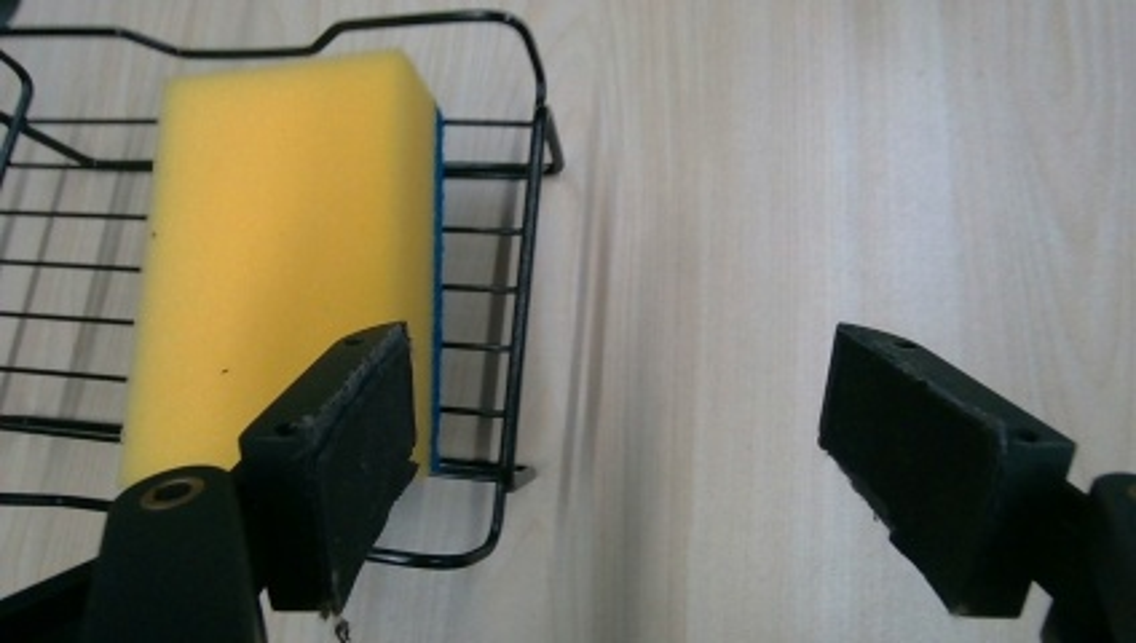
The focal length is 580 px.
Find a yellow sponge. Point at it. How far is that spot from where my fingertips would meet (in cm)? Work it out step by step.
Where the fingertips would meet: at (617, 360), depth ≈ 11.4 cm
Yellow sponge: at (293, 247), depth ≈ 14.7 cm
Ahead = object depth - fingertip depth = 14.7 - 11.4 = 3.3 cm
Right of the fingertips ≈ -7.9 cm
Down from the fingertips ≈ -2.6 cm
Total distance = sqrt(ahead^2 + right^2 + down^2) = sqrt(3.3^2 + (-7.9)^2 + (-2.6)^2) = 8.9 cm
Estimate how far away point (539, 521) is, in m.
0.187
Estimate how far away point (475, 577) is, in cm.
18.6
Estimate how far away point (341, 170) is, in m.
0.148
